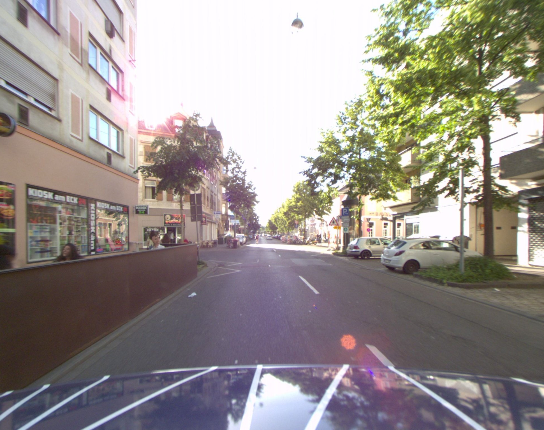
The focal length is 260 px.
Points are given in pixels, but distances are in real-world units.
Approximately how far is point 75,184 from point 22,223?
2547mm

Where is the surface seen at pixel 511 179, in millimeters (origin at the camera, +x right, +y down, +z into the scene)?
(10451, -1481, 11869)

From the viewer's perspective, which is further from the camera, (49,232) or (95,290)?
(49,232)

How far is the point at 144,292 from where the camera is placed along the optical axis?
5.07m

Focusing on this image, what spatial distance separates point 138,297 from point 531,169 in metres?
15.0

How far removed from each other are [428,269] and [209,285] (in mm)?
8519

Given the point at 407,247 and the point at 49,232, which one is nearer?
the point at 49,232

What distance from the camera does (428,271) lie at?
33.3 ft

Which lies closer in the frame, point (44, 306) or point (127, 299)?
point (44, 306)

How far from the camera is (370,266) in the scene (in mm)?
14272

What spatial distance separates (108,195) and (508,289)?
15.0 m

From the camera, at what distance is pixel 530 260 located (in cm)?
1212

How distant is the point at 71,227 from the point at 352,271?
11.9 metres

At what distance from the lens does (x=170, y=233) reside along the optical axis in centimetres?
3281

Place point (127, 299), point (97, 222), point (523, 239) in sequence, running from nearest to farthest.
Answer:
1. point (127, 299)
2. point (97, 222)
3. point (523, 239)

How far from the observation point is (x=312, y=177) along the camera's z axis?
794 inches

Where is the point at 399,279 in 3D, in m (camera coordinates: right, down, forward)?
(5.07, 2.61, 10.24)

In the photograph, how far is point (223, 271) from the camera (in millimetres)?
11838

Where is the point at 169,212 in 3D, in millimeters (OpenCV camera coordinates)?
(-10824, -174, 26594)

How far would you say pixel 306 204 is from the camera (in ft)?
135

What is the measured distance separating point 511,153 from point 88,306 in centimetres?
1621

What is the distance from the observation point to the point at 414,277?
10.1 m

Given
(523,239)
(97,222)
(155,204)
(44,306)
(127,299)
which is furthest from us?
(155,204)
